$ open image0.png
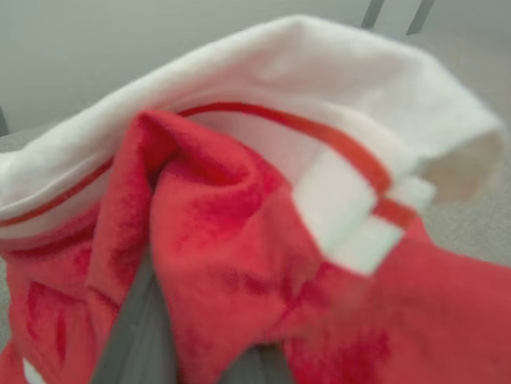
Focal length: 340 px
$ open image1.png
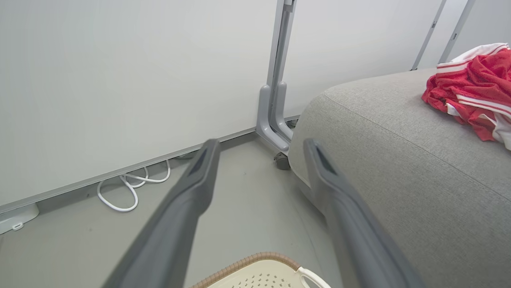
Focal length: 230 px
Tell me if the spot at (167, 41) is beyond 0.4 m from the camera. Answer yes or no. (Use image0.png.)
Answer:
Yes
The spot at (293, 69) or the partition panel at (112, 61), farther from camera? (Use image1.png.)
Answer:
spot at (293, 69)
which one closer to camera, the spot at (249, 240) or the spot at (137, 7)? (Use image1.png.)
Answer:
spot at (137, 7)
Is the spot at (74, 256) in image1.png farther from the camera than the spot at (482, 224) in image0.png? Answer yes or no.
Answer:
Yes
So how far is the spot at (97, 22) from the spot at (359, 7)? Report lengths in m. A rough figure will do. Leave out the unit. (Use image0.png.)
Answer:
0.86
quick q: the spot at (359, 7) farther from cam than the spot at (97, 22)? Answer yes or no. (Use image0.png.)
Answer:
Yes
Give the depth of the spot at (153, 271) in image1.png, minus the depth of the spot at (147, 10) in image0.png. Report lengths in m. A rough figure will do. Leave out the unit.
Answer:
-0.52
